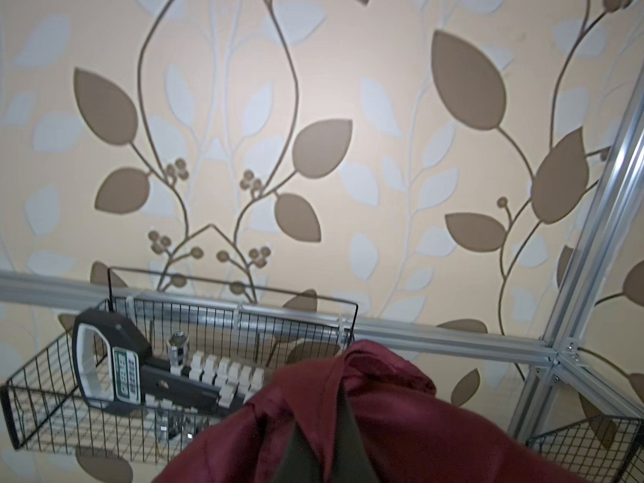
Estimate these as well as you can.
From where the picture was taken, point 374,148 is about 388mm away.
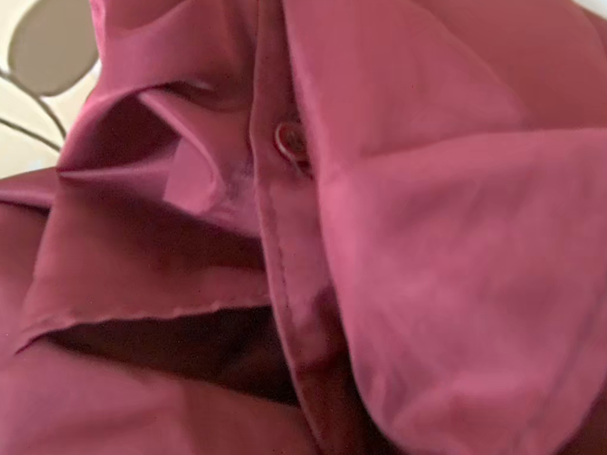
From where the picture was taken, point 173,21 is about 109mm away.
